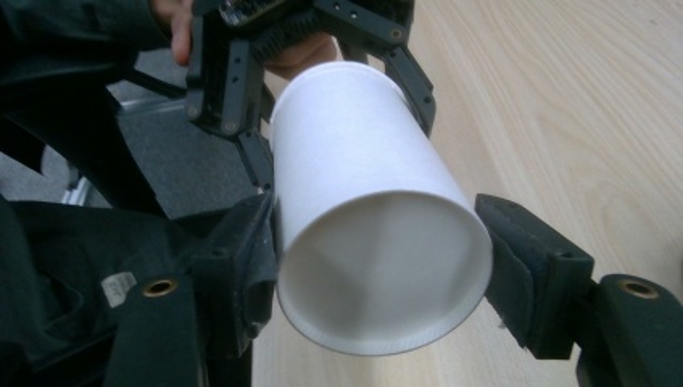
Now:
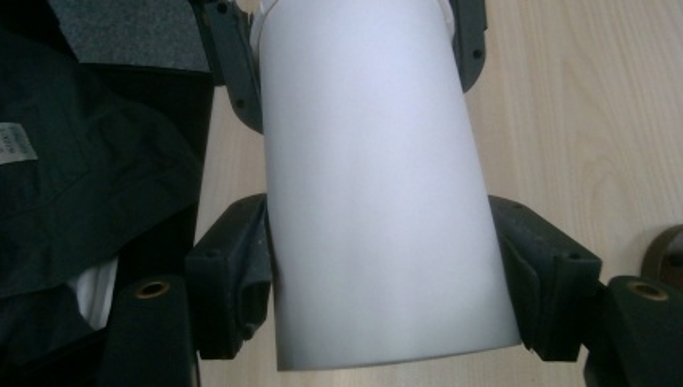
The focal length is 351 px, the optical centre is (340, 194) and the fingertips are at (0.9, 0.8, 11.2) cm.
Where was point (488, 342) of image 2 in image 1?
[407, 304]
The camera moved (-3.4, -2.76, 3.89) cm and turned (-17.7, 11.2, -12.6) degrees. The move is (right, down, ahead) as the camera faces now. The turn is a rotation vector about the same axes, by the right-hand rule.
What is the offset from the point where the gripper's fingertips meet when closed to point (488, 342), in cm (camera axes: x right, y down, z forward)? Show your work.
Same point in image 1: (407, 304)
Lens distortion: small
Corrected for the turn = (407, 304) rotated by (17.7, -11.2, 12.6) degrees = (324, 196)
Disparity in x = 324 - 488 = -164 px
Pixels from centre = 324 - 340 = -16 px
Depth = (focal length · move right - pixels from centre · move ahead) / disparity = (351 · (-3.4) - (-16) · 3.89) / (-164) = (-1193.4 - (-62.24)) / (-164) = -1131.16 / (-164) = 6.9 cm
Right of the camera = (x - centre x) · depth / focal length = (488 - 340) · 6.9 / 351 = 2.9 cm
Down from the camera = (y - centre y) · depth / focal length = (342 - 194) · 6.9 / 351 = 2.9 cm
From the fingertips = (right, down, depth) - fingertips = (2.9, 2.9, 6.9) - (0.9, 0.8, 11.2) = (2.0, 2.1, -4.3) cm
Would closing now pinch that exact spot? maybe
